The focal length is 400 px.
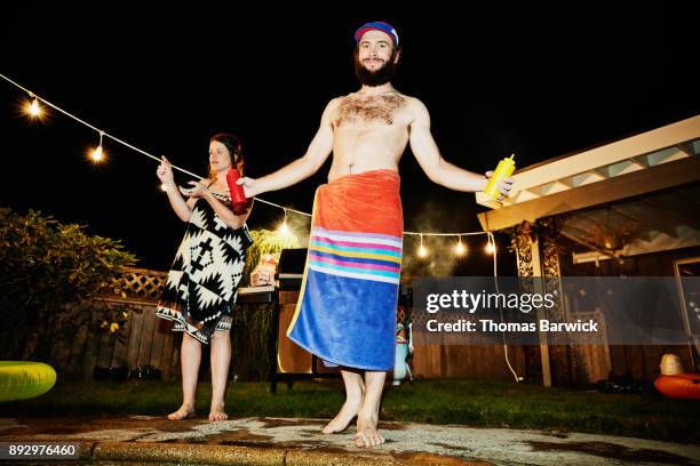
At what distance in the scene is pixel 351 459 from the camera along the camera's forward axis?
130 cm

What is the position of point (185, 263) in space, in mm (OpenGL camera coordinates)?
(-1036, -191, -2555)

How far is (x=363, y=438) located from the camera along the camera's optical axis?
161 cm

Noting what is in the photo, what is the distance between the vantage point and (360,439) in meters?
1.61

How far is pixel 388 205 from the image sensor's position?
1969 millimetres

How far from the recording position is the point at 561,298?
7.29 metres

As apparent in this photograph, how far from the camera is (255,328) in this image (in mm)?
6121

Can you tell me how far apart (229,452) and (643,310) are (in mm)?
10190

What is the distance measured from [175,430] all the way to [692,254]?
34.7 ft

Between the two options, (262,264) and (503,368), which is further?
(503,368)

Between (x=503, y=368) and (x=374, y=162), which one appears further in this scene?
(x=503, y=368)

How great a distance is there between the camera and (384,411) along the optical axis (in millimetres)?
2785

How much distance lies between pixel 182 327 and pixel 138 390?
2.29 m

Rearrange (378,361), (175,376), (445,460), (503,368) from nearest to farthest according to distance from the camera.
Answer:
(445,460) → (378,361) → (175,376) → (503,368)

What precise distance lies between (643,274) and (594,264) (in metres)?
1.02

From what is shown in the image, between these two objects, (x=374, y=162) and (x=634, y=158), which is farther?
(x=634, y=158)

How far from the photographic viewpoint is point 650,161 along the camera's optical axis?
5.95m

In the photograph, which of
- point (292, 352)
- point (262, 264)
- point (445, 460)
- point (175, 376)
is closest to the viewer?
point (445, 460)

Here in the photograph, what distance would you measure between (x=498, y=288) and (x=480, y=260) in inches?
157

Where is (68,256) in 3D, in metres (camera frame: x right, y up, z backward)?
(-3.43, -0.29, -4.93)

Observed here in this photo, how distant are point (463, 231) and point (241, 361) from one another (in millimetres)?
7601

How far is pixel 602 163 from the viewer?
6059mm

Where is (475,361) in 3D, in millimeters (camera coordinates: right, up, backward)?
(2792, -2868, -9023)
